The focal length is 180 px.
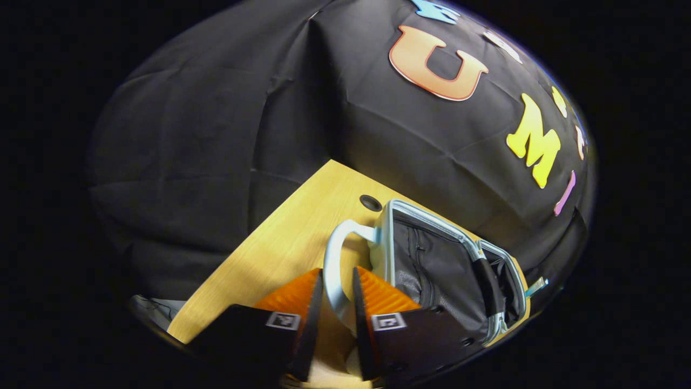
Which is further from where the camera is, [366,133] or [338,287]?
[366,133]

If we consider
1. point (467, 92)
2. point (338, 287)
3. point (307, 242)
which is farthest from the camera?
point (467, 92)

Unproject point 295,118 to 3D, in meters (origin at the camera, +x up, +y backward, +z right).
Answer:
(0.257, -0.428, -0.138)

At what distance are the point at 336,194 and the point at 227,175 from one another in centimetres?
36.2

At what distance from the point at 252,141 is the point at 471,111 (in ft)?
2.067

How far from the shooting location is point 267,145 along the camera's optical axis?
46.6 cm

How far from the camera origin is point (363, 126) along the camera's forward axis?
1.349 ft

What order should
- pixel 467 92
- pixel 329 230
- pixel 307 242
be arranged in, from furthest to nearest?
pixel 467 92, pixel 329 230, pixel 307 242

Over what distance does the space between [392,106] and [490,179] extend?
38.8cm

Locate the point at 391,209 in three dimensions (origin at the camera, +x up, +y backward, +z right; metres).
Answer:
(-0.018, -0.227, 0.064)

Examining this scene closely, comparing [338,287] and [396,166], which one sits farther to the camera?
[396,166]

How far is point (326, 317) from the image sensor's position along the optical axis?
121mm

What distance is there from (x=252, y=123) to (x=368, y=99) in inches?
12.60

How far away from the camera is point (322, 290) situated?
0.350ft

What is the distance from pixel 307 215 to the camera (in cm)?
23.1

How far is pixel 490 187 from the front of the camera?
1.322ft

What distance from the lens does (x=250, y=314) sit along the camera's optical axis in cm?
5.6

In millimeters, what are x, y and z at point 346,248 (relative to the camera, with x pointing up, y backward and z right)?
(-74, -215, 3)

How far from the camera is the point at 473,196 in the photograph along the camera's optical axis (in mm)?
435

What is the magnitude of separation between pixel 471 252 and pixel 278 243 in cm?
32.2

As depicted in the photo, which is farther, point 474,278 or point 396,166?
point 396,166

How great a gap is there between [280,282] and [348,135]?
1.360 feet

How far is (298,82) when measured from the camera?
362 mm
